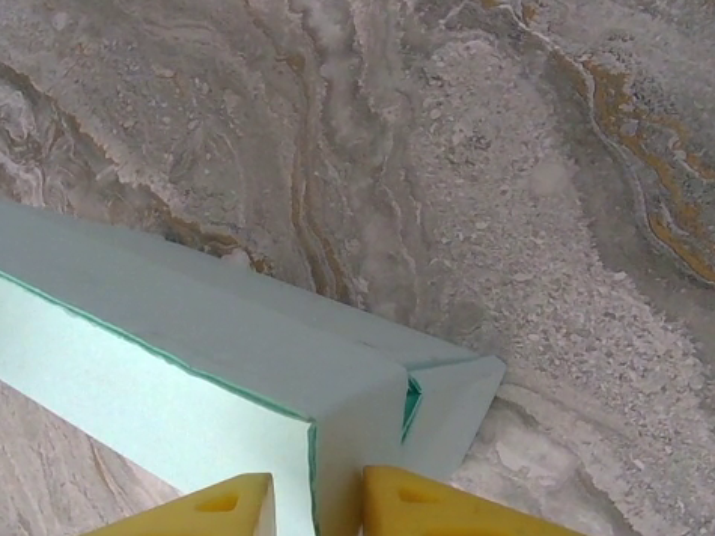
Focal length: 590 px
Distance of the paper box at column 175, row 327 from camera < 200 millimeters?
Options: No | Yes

Yes

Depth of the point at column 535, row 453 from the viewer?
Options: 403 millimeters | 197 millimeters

197 millimeters

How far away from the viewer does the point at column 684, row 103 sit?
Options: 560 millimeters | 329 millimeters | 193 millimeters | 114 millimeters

193 millimeters

